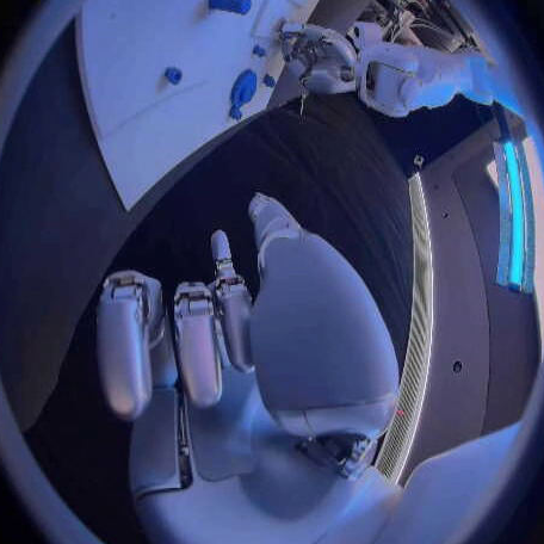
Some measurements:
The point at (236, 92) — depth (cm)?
Roughly 20 centimetres
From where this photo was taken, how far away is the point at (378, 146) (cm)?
Roughly 163 centimetres
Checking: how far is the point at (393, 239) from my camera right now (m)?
Roughly 1.23 metres
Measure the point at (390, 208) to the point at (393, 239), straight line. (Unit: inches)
Roughly 12 inches
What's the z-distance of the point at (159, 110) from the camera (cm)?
Roughly 12 centimetres
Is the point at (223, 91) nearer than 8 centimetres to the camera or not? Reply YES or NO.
NO
